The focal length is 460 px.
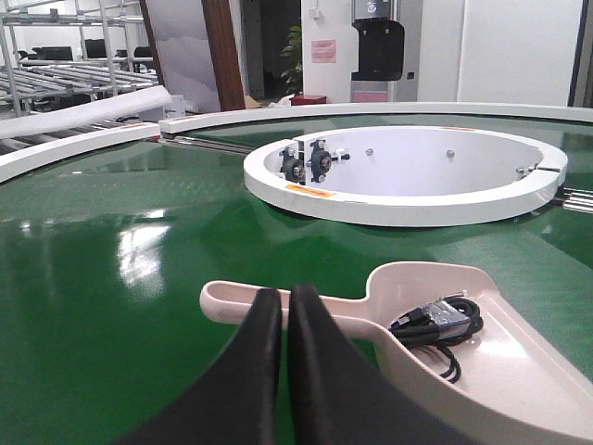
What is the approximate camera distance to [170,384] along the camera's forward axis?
36.1 centimetres

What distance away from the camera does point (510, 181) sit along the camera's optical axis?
0.93m

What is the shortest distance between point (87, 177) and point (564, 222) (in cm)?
84.9

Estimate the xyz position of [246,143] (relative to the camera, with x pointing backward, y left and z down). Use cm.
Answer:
(-124.9, 9.4, -16.2)

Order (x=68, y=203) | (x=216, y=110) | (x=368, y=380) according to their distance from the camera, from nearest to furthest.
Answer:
(x=368, y=380) < (x=68, y=203) < (x=216, y=110)

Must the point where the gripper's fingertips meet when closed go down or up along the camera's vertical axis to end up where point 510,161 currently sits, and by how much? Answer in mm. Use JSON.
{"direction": "up", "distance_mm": 115}

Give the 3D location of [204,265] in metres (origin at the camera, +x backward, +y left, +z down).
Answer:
(-0.551, 0.093, 0.076)

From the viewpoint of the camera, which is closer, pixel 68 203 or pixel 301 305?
pixel 301 305

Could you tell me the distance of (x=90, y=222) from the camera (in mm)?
700

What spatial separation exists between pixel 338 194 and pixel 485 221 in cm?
20.2

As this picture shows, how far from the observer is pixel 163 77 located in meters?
2.17

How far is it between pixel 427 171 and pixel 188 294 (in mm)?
811

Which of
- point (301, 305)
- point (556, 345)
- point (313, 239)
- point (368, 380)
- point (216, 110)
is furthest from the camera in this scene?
point (216, 110)

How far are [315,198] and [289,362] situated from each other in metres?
0.55

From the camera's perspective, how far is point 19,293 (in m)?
0.50

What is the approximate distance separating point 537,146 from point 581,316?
561mm

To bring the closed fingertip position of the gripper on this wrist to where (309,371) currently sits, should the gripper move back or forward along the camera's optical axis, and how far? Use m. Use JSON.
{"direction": "back", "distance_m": 0.036}

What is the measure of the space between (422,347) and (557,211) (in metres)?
0.42

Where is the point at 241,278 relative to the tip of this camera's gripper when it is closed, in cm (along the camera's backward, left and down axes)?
(-39.7, 4.6, 5.6)

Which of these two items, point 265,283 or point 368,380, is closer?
point 368,380

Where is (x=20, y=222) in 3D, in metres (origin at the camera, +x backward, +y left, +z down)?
(-0.705, 0.395, 0.031)

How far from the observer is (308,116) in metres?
1.66

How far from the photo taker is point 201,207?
0.74m

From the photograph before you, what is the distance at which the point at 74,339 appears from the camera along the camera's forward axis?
16.54 inches

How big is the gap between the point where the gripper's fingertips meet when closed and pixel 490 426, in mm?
202

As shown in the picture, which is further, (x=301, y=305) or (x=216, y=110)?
(x=216, y=110)

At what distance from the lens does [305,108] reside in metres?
1.66
